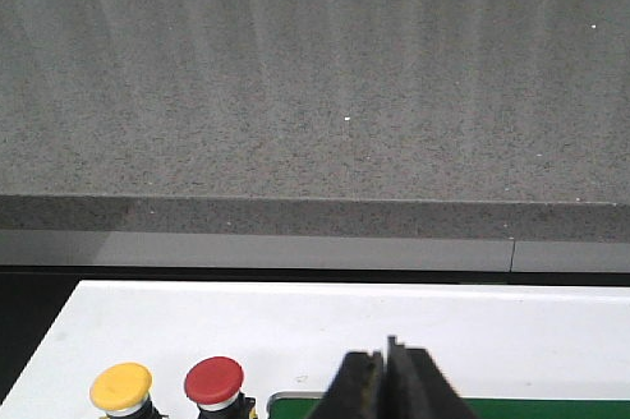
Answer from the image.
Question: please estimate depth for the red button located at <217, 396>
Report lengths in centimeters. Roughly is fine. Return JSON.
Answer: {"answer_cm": 41}

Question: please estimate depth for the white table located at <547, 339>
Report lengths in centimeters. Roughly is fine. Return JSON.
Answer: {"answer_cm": 54}

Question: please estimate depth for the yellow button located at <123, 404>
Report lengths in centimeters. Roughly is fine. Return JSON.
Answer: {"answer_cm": 41}

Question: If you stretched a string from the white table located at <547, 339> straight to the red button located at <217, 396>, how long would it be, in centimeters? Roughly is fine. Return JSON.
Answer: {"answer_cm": 28}

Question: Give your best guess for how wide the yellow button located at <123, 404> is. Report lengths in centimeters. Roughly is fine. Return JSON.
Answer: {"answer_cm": 4}

